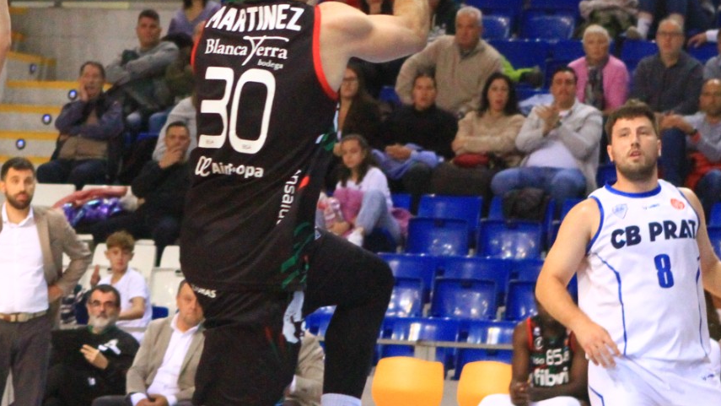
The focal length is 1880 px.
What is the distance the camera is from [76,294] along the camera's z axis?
562 inches

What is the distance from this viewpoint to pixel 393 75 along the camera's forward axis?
55.6ft

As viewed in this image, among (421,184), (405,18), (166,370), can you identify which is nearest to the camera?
(405,18)

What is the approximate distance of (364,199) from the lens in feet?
46.6

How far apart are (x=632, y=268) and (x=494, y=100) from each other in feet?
24.9

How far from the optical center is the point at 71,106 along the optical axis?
16.1 m

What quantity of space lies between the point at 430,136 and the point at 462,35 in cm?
90

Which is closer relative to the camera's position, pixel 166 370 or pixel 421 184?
pixel 166 370

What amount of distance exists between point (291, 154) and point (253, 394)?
2.26 ft

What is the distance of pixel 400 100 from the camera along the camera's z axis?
15826mm

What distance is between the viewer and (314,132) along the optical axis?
537 centimetres

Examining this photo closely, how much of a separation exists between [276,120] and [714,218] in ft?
30.2

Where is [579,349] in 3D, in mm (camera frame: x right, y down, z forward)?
(1404, 938, 12170)

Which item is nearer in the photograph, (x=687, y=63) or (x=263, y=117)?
(x=263, y=117)

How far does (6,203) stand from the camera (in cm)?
1205

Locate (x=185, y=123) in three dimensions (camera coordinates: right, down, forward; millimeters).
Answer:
(-1409, -641, 15141)

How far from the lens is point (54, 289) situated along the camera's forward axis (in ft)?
39.6

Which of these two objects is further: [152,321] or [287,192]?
[152,321]

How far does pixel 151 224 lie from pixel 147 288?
673mm

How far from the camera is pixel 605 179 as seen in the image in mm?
14813

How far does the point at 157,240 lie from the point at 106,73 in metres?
2.77

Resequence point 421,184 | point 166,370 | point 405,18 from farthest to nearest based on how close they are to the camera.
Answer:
1. point 421,184
2. point 166,370
3. point 405,18

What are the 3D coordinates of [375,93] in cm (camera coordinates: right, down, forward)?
(13, -94, 1624)
